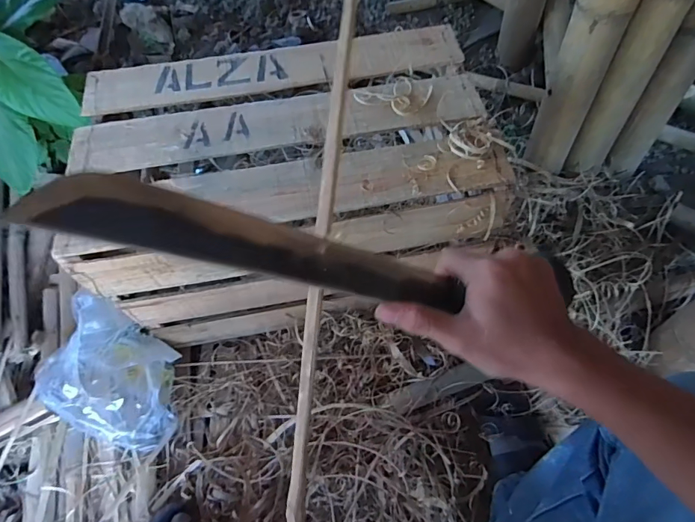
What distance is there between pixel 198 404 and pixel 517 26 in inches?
45.80

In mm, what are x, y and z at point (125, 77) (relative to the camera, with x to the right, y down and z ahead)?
(-345, -286, 676)

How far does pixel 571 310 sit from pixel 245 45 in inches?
46.14

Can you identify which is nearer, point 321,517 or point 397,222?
point 397,222

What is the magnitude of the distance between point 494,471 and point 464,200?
42.8 cm

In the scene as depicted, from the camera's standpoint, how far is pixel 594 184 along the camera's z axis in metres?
0.926

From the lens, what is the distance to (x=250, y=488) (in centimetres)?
70.2

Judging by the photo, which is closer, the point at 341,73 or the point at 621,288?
the point at 341,73

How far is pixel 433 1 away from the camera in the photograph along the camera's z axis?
4.246 ft

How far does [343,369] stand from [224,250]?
545mm

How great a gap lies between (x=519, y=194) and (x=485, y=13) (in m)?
0.733

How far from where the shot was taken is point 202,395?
0.787 m

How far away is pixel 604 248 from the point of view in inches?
31.68

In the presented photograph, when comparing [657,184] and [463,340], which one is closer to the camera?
[463,340]

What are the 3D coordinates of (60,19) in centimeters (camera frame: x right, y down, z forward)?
(-90.5, -75.9, 136.5)

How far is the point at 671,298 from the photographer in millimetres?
732

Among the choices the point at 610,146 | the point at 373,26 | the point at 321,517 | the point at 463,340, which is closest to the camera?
the point at 463,340

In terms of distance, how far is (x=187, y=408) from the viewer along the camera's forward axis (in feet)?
2.553

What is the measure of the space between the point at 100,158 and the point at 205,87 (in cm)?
18.8

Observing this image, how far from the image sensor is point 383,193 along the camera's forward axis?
1.818 feet

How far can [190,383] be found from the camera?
0.799 metres

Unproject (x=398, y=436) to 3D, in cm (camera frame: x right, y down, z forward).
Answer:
(8.0, 27.4, 67.9)

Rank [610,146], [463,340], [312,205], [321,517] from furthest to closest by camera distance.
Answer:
1. [610,146]
2. [321,517]
3. [312,205]
4. [463,340]
